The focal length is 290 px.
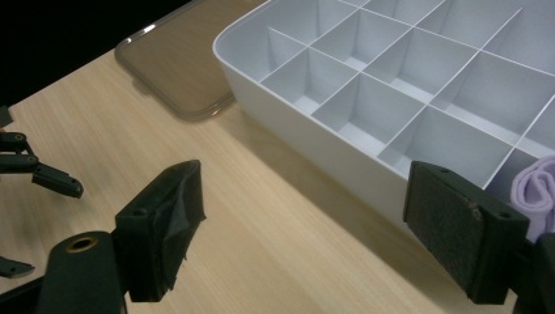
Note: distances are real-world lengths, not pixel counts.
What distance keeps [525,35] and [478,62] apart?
74mm

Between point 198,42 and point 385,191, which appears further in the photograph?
point 198,42

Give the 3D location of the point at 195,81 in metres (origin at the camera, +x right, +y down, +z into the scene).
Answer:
(-0.102, -0.094, 0.357)

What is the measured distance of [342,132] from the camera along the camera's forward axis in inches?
10.95

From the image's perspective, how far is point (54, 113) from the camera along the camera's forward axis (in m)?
0.37

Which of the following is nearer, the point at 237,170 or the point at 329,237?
the point at 329,237

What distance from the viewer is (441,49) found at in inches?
10.29

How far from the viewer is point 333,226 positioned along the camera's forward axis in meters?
0.23

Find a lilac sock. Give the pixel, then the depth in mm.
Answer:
(533, 190), 178 mm

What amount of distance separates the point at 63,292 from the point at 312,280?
0.19m

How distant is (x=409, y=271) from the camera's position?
0.669 ft

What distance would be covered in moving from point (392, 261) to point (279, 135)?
14.3cm

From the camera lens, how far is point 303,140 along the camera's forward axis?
233 millimetres

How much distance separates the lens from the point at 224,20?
0.42m

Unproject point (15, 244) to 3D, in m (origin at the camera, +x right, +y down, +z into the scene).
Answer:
(-0.247, 0.082, 0.267)

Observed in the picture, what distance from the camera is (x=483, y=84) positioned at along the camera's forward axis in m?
0.25

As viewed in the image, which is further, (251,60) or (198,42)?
(198,42)

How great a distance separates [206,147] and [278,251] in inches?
5.26
